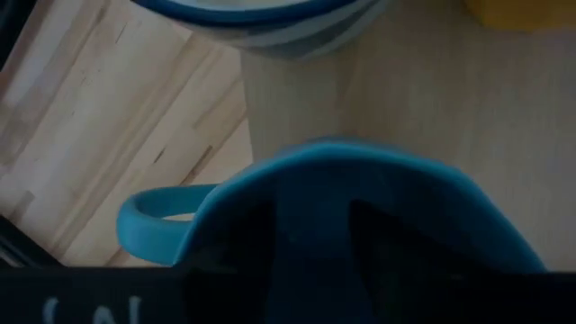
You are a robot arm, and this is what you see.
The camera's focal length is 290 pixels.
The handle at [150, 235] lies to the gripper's left.
